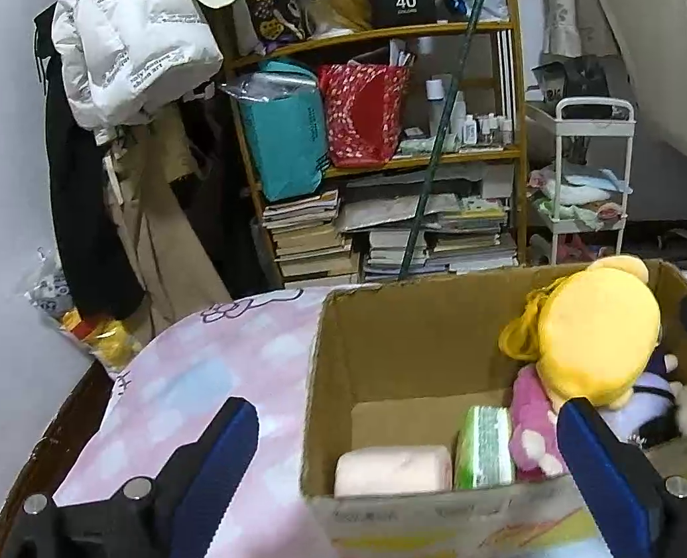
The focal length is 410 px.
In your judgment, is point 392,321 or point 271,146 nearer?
point 392,321

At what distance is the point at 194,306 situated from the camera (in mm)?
1069

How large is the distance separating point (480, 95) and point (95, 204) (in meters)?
1.049

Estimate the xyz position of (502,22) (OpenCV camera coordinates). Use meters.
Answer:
(0.335, -0.590, 0.743)

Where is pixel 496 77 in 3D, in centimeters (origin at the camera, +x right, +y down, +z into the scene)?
(41.4, -58.1, 100.8)

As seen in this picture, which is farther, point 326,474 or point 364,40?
point 364,40

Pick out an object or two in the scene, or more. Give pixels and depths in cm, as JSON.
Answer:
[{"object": "open brown corrugated cardboard box", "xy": [414, 348], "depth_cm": 27.5}, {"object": "white quilted jacket", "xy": [129, 4], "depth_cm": 53.9}, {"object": "cluttered wooden bookshelf", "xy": [420, 160], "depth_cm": 94.3}, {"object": "pale pink soft roll", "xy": [392, 468], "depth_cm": 17.7}]

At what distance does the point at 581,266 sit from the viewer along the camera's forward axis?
236mm

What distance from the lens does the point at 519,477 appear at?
0.186 meters

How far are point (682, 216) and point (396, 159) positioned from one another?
1.133 metres

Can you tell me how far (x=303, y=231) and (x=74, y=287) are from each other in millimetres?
611

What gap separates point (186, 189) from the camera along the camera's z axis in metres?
1.019

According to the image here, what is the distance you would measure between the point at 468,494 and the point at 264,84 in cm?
91.2

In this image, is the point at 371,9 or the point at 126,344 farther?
the point at 126,344

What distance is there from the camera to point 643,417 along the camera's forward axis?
18.7 centimetres

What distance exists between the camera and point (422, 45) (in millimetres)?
1050

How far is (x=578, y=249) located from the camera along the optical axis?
1093 mm

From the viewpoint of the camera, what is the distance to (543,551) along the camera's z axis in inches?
7.04
